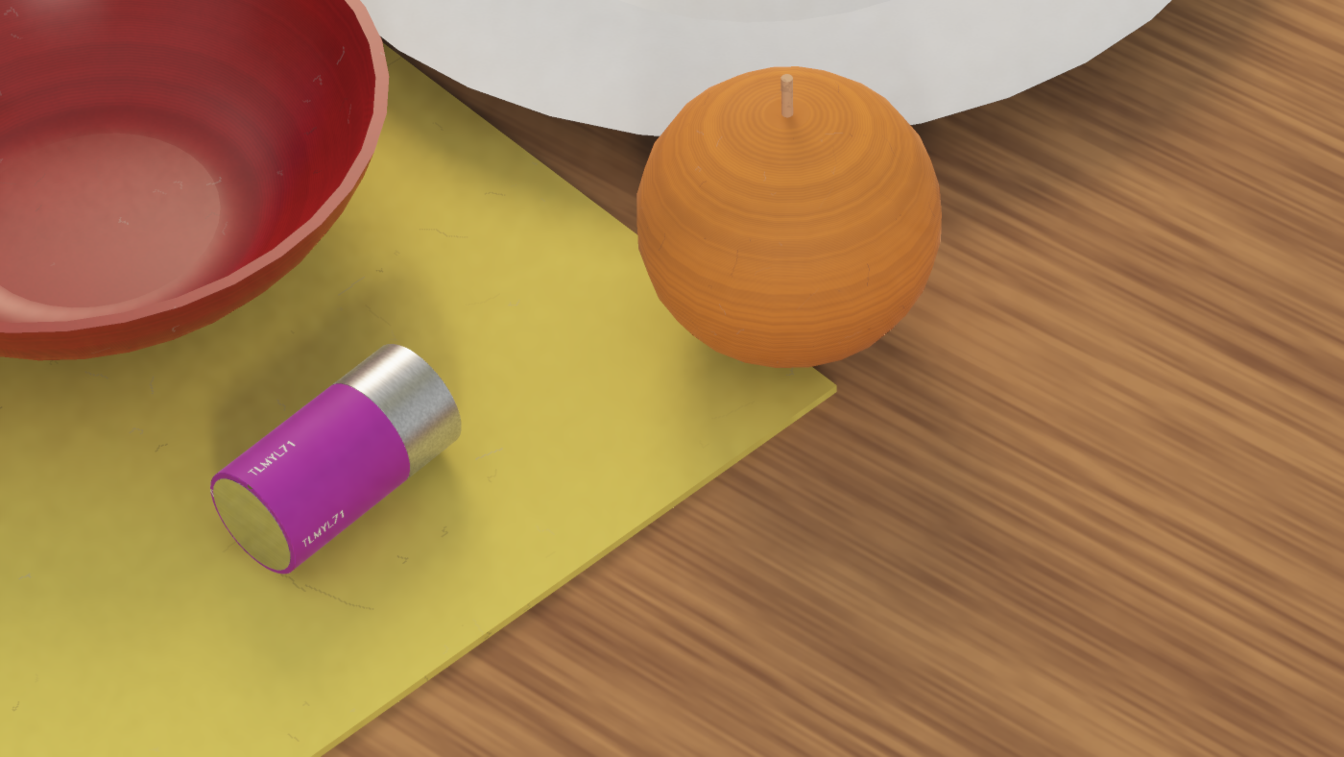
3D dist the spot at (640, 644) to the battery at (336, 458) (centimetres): 7.5
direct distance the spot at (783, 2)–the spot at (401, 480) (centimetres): 17.9
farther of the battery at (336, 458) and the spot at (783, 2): spot at (783, 2)
